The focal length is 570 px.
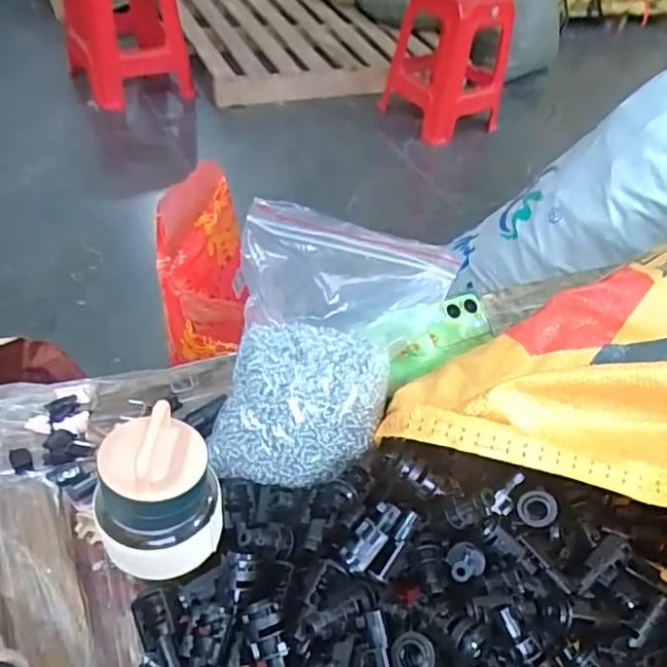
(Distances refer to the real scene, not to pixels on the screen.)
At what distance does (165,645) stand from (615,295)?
1.512 ft

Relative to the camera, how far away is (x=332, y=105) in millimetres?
2493

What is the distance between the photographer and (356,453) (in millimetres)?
416

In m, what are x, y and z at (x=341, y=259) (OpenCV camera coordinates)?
(0.006, -0.051, 0.423)

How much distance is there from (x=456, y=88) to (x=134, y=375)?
7.291 feet

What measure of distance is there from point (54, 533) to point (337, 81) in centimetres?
242.0

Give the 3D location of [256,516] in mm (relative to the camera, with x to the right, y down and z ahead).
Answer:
(-57, 137, 411)

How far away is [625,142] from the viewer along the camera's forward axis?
89.8cm

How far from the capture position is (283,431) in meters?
0.393

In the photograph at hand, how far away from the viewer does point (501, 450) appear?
350 millimetres

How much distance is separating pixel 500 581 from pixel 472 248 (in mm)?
912

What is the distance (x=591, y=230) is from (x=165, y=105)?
2.148 metres

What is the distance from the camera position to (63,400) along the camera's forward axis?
46.2 cm

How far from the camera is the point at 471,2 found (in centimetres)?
208.6

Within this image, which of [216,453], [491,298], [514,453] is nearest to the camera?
[514,453]

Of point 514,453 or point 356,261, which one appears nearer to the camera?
point 514,453

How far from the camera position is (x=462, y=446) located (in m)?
0.358

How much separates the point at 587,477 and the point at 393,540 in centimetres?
13.2

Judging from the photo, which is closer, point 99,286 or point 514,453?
point 514,453

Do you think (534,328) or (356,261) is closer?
(356,261)

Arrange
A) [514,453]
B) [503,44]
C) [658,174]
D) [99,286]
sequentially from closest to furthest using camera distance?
[514,453] → [658,174] → [99,286] → [503,44]

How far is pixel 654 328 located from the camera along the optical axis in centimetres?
50.0

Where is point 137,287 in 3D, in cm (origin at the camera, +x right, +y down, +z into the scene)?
(-52.4, -11.2, 158.5)
